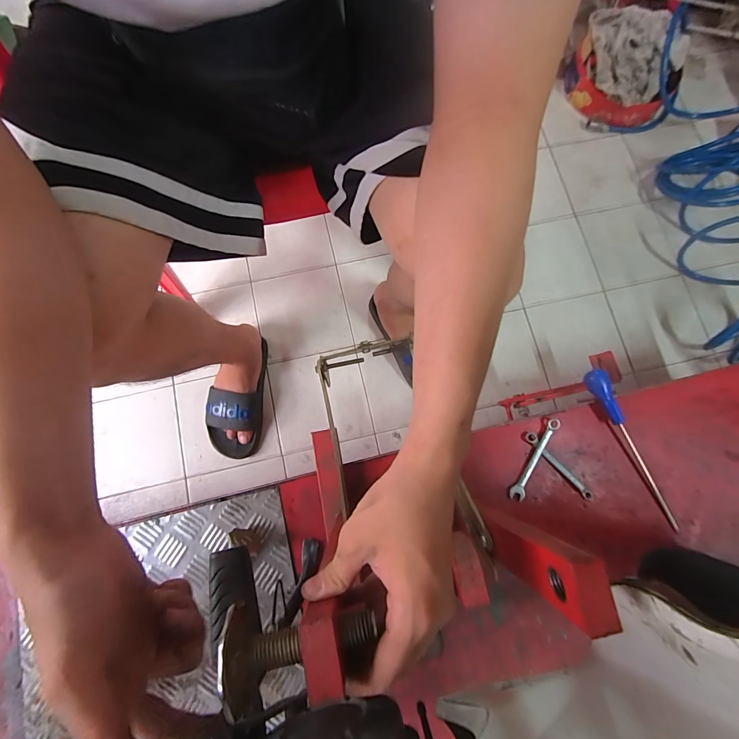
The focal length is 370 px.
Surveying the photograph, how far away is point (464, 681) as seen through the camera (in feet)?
1.741

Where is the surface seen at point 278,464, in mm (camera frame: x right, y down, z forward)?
(-190, 197, 760)

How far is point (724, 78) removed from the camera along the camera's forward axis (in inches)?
36.90

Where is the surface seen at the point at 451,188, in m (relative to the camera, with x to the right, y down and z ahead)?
(0.056, -0.123, 0.247)

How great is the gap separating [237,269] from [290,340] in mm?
210

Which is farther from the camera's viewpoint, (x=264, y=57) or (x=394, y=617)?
(x=264, y=57)

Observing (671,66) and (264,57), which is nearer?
(264,57)

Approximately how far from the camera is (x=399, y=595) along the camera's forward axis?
0.695 ft

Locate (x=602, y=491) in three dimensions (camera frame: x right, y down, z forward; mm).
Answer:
(370, 194, 580)

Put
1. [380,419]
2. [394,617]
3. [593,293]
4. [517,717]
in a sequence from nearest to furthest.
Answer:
[394,617] → [517,717] → [380,419] → [593,293]

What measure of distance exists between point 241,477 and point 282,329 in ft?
1.075

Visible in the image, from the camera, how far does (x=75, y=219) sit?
0.281 m

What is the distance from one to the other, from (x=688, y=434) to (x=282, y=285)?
2.690 ft

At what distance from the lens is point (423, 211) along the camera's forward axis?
27.0 cm

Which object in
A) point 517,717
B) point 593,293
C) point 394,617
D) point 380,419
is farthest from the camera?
point 593,293

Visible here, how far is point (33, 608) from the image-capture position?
19.2 centimetres

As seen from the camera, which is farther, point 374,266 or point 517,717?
point 374,266

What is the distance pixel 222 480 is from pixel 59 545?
1.854ft

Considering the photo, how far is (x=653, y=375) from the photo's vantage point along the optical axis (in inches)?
31.38

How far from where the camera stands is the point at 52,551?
0.207m

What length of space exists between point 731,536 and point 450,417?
2.137 ft

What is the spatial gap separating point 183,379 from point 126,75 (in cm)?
58.3

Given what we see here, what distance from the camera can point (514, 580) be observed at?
571mm
